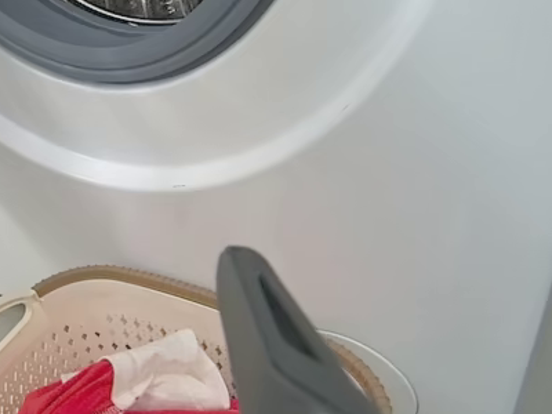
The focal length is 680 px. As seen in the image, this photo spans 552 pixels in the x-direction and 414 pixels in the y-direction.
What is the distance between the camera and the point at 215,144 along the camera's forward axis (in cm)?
48.2

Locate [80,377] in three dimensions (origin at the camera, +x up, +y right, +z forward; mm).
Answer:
(-113, -125, 430)

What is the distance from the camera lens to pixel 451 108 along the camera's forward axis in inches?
15.35

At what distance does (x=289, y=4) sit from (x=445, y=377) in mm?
272

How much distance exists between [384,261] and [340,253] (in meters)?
0.027

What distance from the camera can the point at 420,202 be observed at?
43.3cm

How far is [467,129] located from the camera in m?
0.394

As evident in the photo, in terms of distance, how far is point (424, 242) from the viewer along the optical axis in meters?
0.448

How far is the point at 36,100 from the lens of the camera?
0.528 metres

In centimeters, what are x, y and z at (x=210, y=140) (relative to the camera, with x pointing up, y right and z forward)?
(4.6, -4.6, 48.3)

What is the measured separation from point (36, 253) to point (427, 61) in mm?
407

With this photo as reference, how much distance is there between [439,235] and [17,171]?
0.338m

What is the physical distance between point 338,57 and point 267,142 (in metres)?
0.078

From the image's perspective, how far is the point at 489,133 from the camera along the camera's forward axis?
39.2 centimetres

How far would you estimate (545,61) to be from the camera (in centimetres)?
36.0

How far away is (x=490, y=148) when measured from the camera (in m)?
0.396

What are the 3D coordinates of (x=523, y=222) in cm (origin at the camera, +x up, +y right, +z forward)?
(-0.9, 12.6, 41.7)

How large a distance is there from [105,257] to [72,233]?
37 mm
